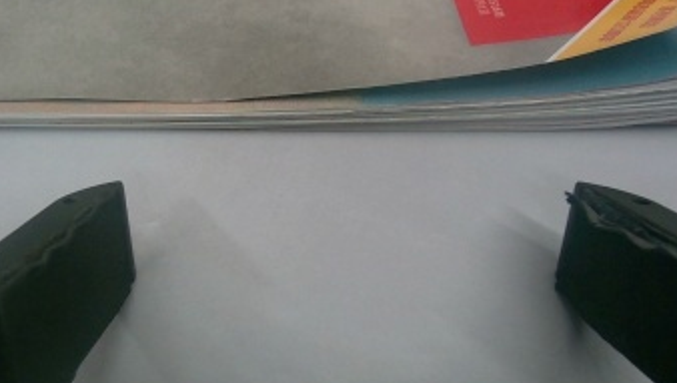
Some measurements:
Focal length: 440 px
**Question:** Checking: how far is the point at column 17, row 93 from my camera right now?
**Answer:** 10.4 cm

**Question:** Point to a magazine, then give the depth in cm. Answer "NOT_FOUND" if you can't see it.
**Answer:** column 303, row 103, 10.8 cm

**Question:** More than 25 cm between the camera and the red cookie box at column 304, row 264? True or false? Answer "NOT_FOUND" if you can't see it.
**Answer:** NOT_FOUND

